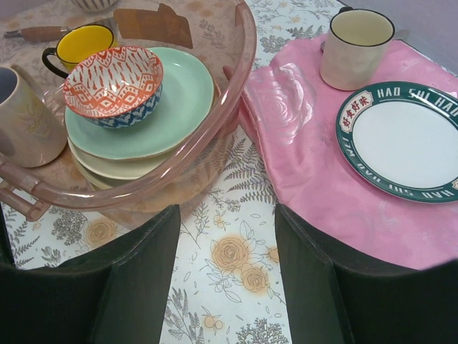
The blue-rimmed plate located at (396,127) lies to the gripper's right.
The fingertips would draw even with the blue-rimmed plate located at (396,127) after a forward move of 0.230 meters.
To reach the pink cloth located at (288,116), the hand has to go right.
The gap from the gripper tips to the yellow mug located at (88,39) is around 0.426 meters.
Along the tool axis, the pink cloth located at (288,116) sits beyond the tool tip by 0.258 meters.
